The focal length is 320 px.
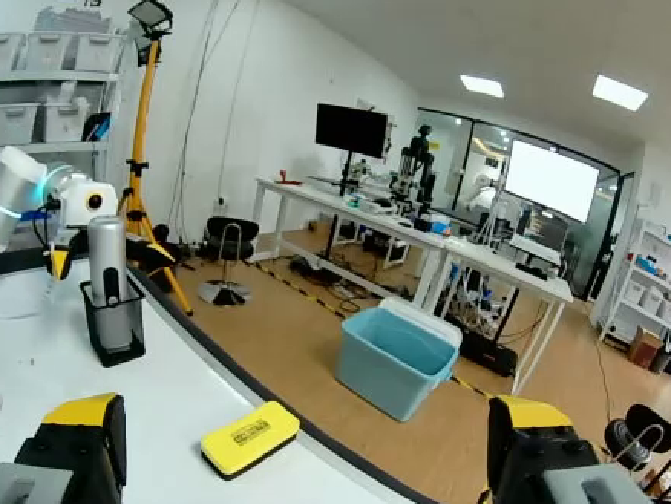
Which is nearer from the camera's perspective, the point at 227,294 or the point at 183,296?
the point at 183,296

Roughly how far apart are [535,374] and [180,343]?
241.9 centimetres

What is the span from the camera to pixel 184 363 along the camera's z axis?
1.309 feet

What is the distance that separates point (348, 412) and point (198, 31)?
295.4cm

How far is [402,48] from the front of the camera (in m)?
3.481

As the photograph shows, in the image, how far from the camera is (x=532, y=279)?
1.520 m

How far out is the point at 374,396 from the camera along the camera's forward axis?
1443mm

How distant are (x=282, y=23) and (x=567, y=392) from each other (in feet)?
13.584

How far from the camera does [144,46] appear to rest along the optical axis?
5.073 ft

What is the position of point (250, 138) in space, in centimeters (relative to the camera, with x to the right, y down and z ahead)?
(-82.4, -113.0, 298.4)

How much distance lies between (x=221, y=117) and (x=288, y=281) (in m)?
1.602

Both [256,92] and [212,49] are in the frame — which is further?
[256,92]

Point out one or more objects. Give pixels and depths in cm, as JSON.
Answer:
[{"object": "eraser", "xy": [252, 438], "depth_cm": 28.7}]

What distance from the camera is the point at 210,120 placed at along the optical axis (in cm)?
254.5

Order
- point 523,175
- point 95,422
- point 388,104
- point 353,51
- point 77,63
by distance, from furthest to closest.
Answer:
point 388,104
point 353,51
point 523,175
point 77,63
point 95,422

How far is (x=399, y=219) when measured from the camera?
205.4 centimetres

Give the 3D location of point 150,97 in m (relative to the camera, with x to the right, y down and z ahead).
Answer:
(-1.407, -1.231, 2.012)

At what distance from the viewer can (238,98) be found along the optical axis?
8.820ft
